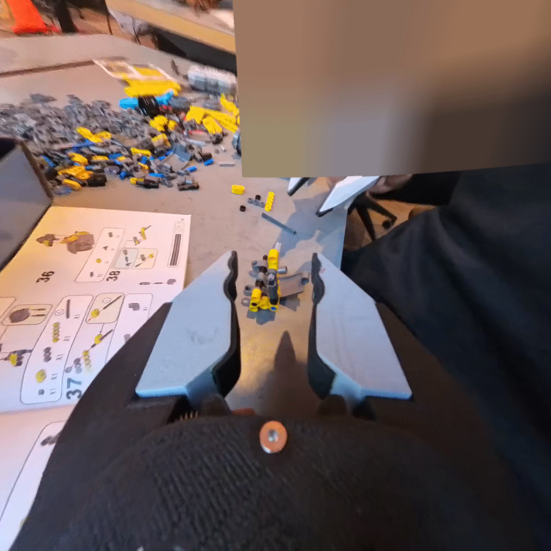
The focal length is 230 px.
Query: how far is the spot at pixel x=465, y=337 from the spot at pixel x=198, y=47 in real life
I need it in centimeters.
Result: Around 91.2 cm
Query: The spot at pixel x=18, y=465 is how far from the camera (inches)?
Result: Around 4.1 in
